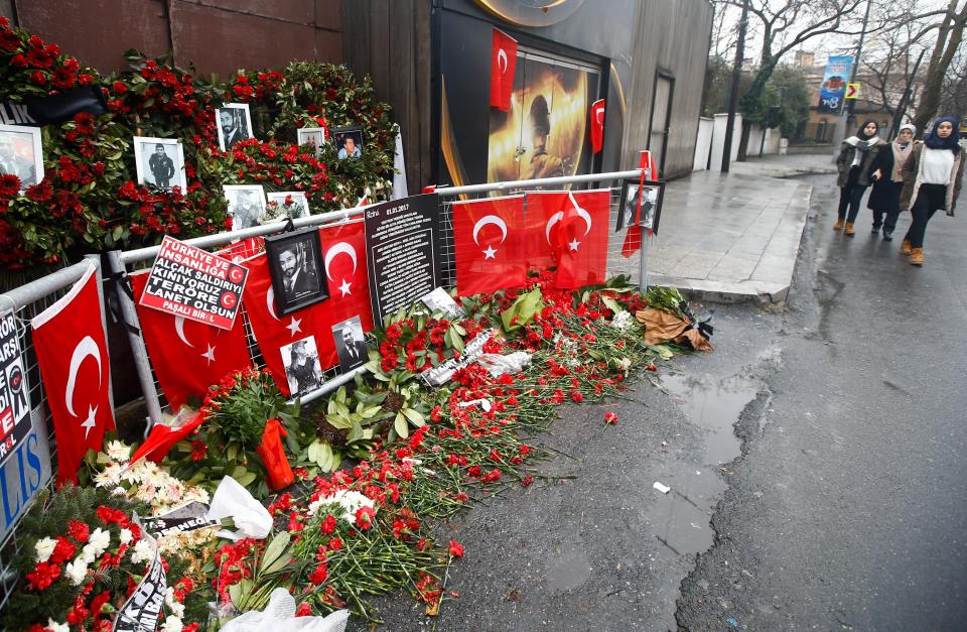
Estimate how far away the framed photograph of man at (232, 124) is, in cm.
433.2
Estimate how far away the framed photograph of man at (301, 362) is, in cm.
354.7
